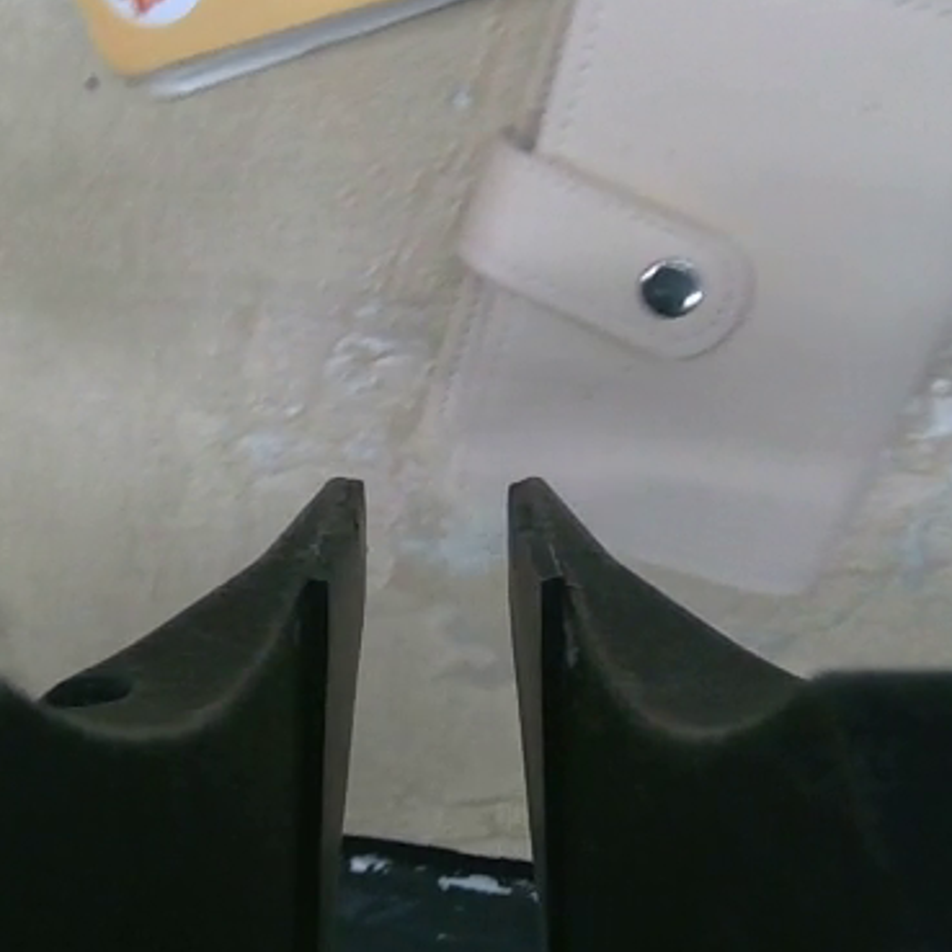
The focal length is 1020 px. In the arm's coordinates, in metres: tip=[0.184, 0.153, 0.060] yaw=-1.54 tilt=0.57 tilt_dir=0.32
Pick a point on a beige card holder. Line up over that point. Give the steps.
Beige card holder: at (728, 248)
Spot straight below the gripper: (484, 388)
Error right in the image ≈ 0.042 m
Error up in the image ≈ 0.032 m
Image right, in the arm's axes = (cos(yaw), sin(yaw)) = (cos(-1.54), sin(-1.54)) = (0.031, -1.000)
Image up, in the arm's axes = (-sin(yaw), cos(yaw)) = (1.000, 0.031)
Move = error right × image right + error up × image up = 0.042 × (0.031, -1.000) + 0.032 × (1.000, 0.031) = (0.033, -0.041) m
Target = tip + move = (0.184, 0.153) + (0.033, -0.041) = (0.217, 0.112) m
Length of the move = √(0.033² + (-0.041)²) = 0.053 m
Lined up before the move (within 0.02 m)? 0.053 ≥ 0.02, so no
